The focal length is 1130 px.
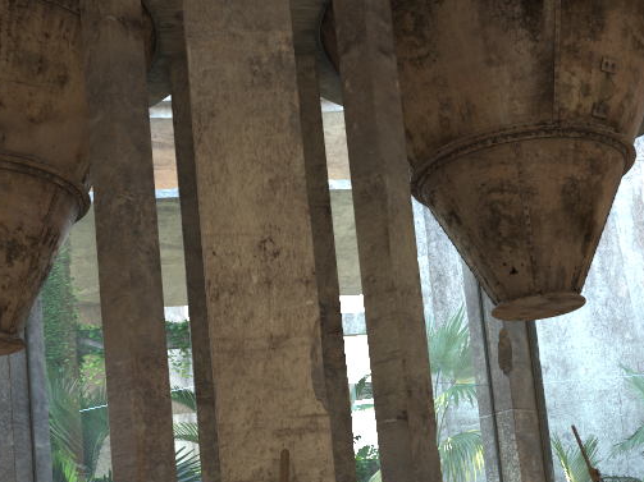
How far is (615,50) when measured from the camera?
9.37 meters

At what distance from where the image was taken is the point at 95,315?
5104 centimetres

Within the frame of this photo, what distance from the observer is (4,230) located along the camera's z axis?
9049 millimetres

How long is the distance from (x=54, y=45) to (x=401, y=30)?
2.71m

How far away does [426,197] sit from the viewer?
10.1 m

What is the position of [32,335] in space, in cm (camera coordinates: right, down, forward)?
(-960, 319, 3815)

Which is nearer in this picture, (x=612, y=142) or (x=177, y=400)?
(x=612, y=142)

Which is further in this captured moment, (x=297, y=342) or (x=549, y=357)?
(x=549, y=357)

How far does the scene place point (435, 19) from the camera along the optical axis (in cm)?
933

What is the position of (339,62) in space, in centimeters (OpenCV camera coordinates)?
(14, -131, 878)

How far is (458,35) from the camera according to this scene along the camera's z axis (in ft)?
30.4

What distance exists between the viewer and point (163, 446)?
7.68 meters

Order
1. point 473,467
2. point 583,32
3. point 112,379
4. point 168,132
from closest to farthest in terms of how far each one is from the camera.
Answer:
point 112,379 → point 583,32 → point 473,467 → point 168,132

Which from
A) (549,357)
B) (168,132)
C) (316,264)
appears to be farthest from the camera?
(549,357)

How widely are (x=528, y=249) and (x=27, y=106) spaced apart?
409cm

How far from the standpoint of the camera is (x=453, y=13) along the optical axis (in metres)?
9.26

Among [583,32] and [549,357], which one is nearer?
[583,32]

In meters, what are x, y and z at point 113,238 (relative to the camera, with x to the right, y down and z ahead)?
(-1.45, 0.00, 8.08)

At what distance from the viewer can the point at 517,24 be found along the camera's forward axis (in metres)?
9.15

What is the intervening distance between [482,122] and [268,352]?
12.2 feet

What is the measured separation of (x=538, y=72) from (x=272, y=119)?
125 inches

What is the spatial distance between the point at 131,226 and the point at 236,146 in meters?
1.63

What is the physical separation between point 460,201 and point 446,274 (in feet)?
134
